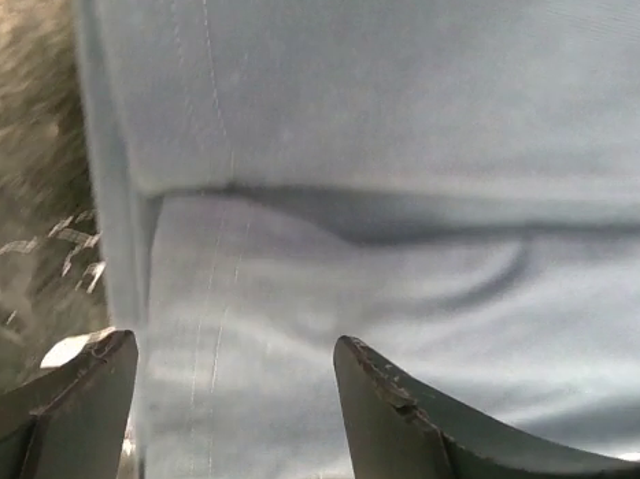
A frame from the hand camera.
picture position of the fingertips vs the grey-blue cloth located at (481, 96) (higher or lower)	Lower
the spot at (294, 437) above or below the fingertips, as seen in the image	Below
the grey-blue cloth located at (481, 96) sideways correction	Right 6 cm
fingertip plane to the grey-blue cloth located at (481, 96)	4 cm
